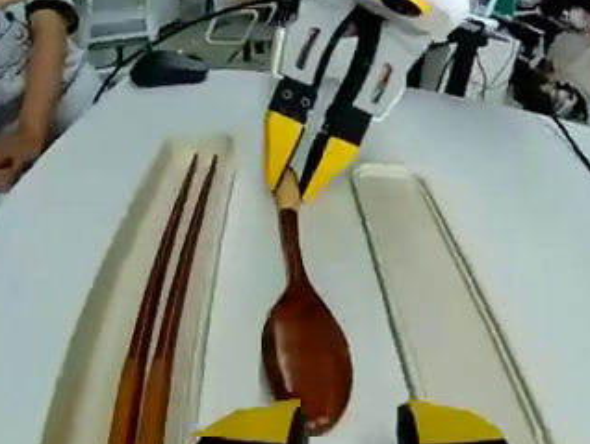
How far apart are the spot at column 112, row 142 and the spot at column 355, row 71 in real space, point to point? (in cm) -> About 20.6 centimeters apart.
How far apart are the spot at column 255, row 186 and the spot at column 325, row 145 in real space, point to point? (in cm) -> About 5.7 centimeters apart.
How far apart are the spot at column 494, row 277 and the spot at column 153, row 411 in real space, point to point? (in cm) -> About 19.2 centimeters apart.
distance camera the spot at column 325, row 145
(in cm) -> Maybe 23.6 centimeters.
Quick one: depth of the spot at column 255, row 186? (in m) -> Approximately 0.262 meters.
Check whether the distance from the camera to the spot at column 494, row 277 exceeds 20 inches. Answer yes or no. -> No.
